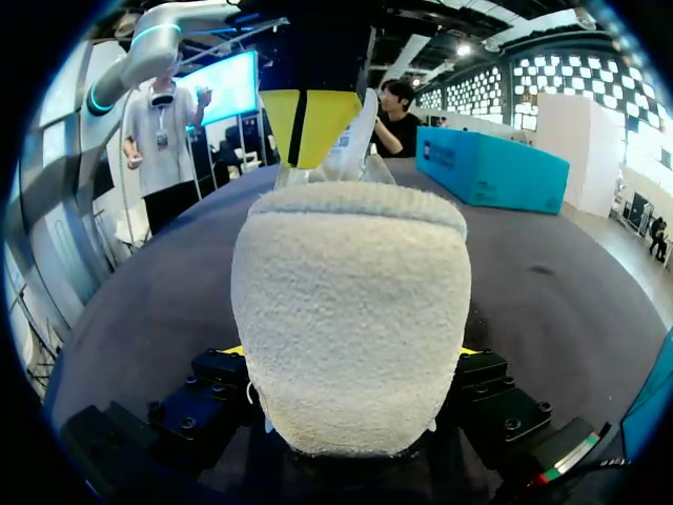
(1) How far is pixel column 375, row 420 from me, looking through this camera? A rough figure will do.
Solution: 5cm
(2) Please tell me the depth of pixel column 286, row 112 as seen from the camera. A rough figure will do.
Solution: 8cm
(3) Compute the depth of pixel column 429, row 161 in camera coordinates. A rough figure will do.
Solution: 53cm
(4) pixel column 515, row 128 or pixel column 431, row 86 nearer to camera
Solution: pixel column 515, row 128
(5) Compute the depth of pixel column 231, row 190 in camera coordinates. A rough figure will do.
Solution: 54cm
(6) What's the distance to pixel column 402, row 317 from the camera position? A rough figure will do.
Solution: 5cm
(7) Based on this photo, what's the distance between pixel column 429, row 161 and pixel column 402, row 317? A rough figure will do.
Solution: 59cm
